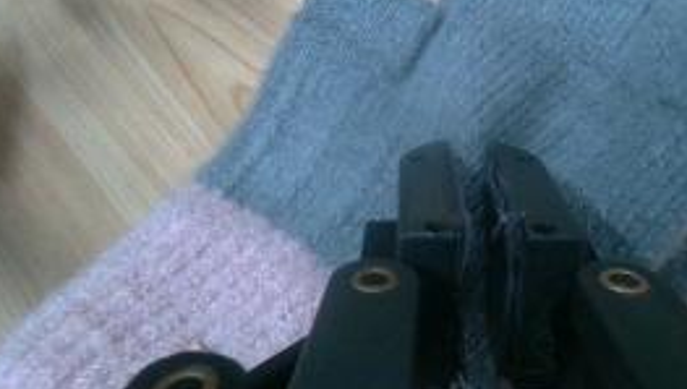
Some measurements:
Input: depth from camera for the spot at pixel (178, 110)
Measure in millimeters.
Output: 170 millimeters
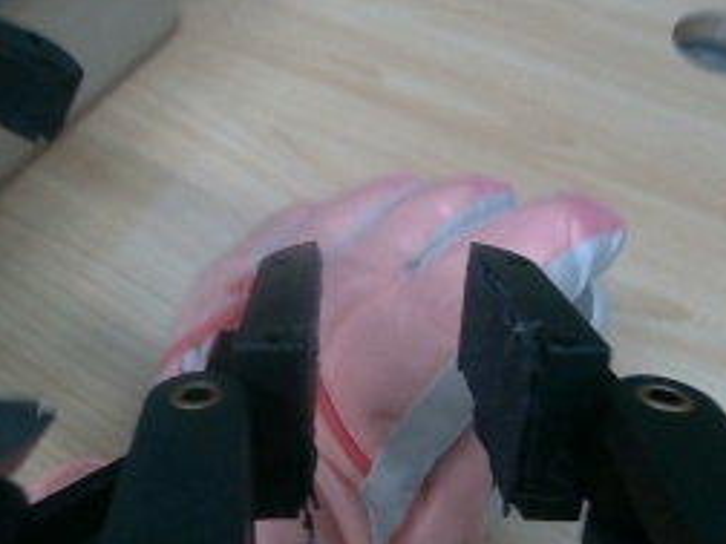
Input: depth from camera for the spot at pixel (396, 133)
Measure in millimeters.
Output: 292 millimeters
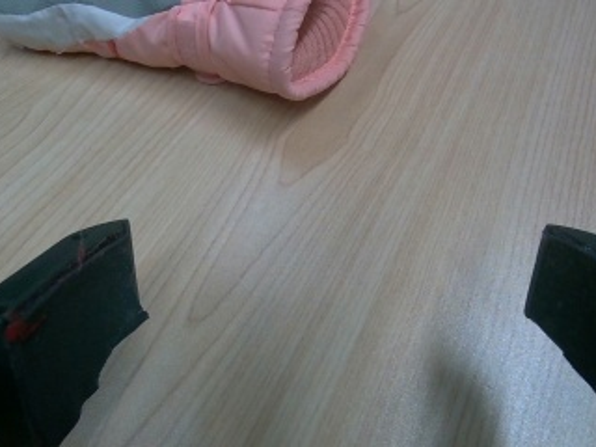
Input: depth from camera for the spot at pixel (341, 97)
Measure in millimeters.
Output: 178 millimeters
